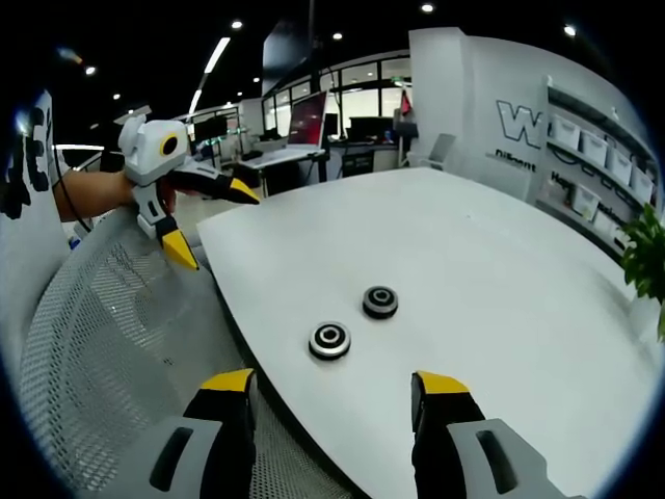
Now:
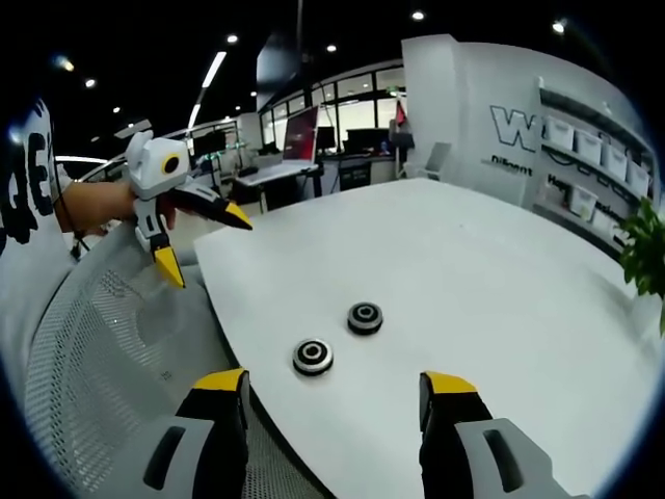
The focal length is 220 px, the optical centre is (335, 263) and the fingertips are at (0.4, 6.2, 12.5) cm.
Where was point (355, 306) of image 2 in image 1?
[371, 289]
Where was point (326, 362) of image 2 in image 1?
[344, 346]
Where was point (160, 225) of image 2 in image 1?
[164, 209]
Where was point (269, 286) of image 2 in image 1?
[278, 269]
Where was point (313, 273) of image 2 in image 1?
[323, 257]
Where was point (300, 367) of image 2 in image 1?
[317, 351]
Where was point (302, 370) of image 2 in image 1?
[319, 354]
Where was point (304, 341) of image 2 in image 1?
[321, 324]
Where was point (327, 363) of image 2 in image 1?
[344, 347]
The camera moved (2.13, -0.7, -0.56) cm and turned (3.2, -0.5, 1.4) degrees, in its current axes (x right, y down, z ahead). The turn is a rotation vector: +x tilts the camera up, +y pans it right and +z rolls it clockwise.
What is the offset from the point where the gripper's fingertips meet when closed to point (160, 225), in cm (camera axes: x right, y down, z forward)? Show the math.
Match in image 1: (164, 209)
Lens distortion: too large to triangulate
Estimated depth ≈ 20.4 cm
Right of the camera ≈ -21.4 cm
Down from the camera ≈ -4.7 cm
From the fingertips = (right, down, depth) - fingertips = (-21.4, -4.7, 20.4) - (0.4, 6.2, 12.5) = (-21.8, -10.9, 7.9) cm
Between the fingers? no
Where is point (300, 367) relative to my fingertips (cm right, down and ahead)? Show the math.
Match in image 1: (317, 351)
Lens distortion: too large to triangulate
Estimated depth ≈ 20.4 cm
Right of the camera ≈ -3.5 cm
Down from the camera ≈ 10.5 cm
From the fingertips = (right, down, depth) - fingertips = (-3.5, 10.5, 20.4) - (0.4, 6.2, 12.5) = (-3.9, 4.3, 7.9) cm
Between the fingers? no
